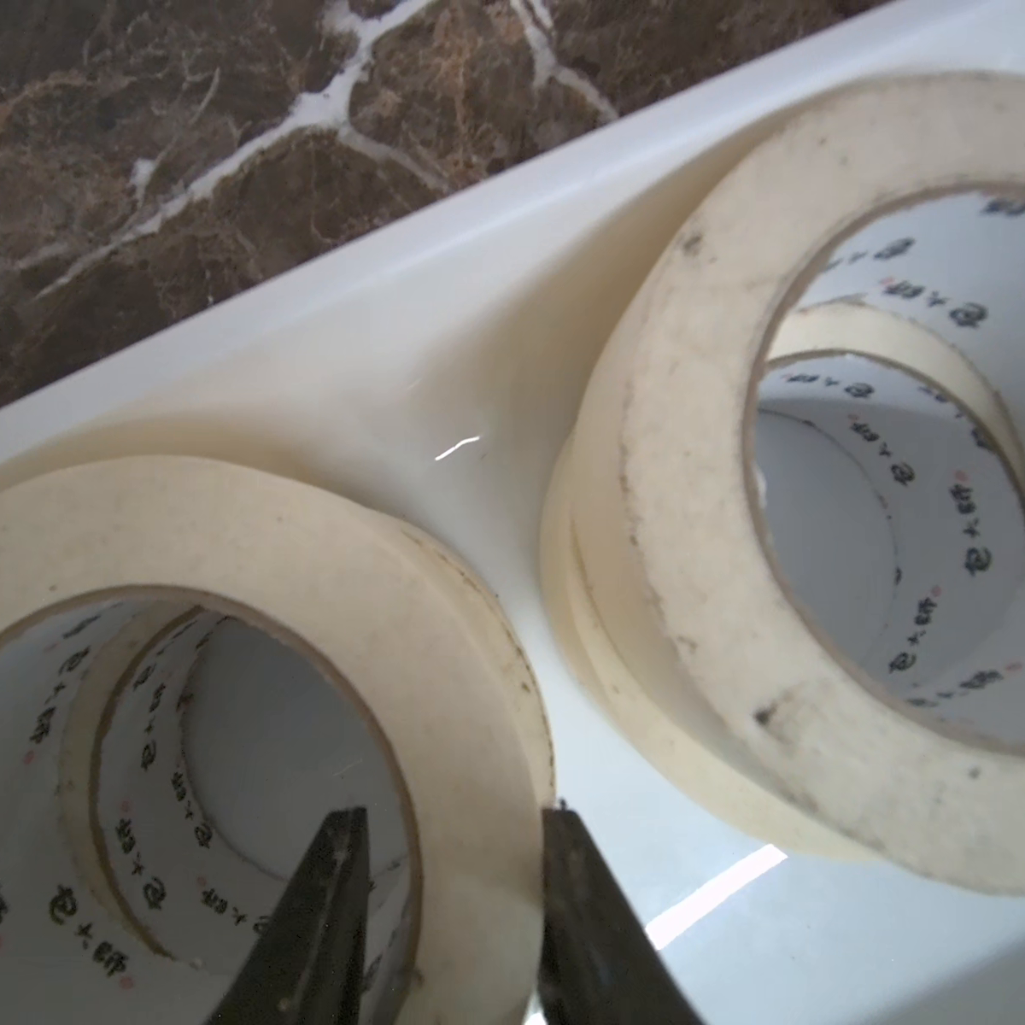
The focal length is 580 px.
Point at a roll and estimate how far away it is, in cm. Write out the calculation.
Position in the image: (1016, 720)
Edge pixels: (908, 78), (908, 867)
Size in the image = 867 − 78 = 789 px
Real size ≈ 11.1 cm
Distance = focal length × real size ÷ size in the image = 580 × 11.1 ÷ 789 = 8.2 cm
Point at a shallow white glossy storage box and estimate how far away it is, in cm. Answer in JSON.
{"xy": [395, 365], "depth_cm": 11.9}
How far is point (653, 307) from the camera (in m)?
0.087
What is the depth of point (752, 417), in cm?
8.6
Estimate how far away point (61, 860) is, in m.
0.114
